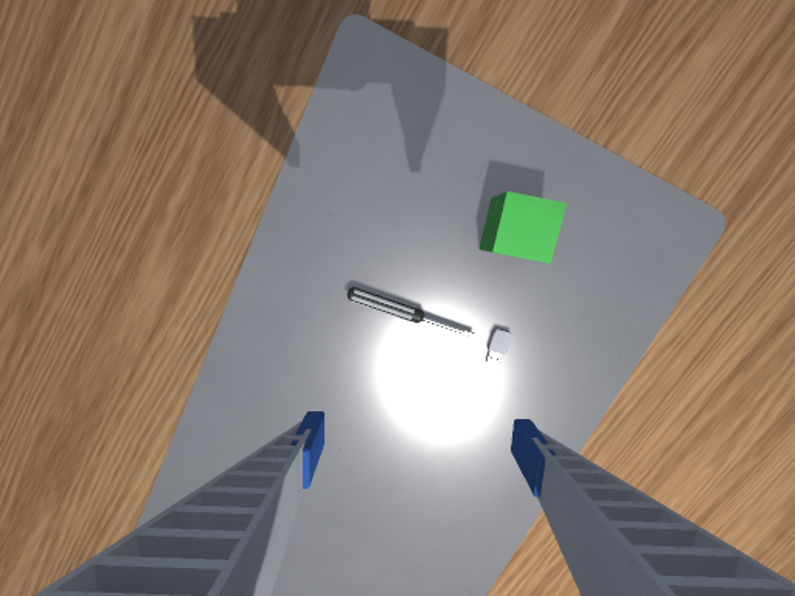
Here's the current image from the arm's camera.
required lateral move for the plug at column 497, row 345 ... right
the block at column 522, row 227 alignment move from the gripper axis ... right by 83 millimetres, up by 73 millimetres
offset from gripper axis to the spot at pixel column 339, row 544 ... left by 67 millimetres, down by 244 millimetres
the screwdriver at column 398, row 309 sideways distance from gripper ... left by 7 millimetres
